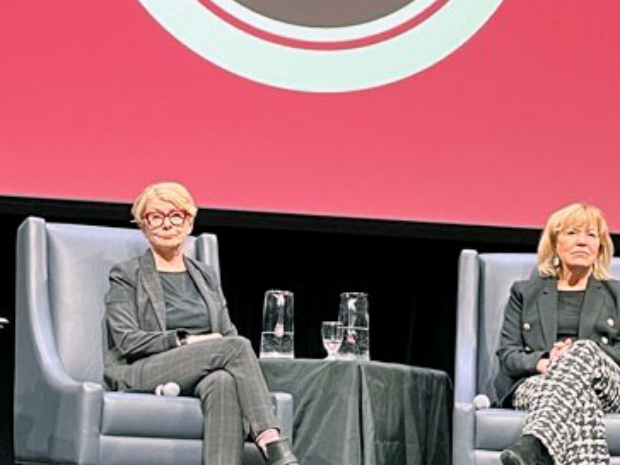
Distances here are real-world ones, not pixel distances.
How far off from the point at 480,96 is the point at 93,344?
1513 mm

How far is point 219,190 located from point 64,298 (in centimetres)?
77

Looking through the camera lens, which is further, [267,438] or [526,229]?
[526,229]

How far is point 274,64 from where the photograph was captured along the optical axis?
524 cm

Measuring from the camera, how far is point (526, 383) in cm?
441

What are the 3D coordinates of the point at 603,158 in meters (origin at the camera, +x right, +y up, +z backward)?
(0.90, 0.23, -5.38)

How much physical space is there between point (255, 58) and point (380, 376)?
1.24 metres

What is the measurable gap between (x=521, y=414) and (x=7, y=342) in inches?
74.1

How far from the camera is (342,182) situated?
523 cm

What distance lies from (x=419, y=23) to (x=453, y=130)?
13.6 inches

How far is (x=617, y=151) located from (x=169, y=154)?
4.54 ft

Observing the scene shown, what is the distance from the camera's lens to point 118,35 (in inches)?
200

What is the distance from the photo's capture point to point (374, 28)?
5.30 metres

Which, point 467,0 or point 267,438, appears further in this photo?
point 467,0

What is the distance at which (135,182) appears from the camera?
5.07 metres

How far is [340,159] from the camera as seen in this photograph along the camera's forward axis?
17.2 ft

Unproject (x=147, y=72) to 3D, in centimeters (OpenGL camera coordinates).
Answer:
(-47, 47, -510)

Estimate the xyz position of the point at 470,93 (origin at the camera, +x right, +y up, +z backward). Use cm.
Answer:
(49, 42, -533)

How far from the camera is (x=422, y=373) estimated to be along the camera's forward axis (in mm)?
4578

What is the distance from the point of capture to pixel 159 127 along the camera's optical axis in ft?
16.7
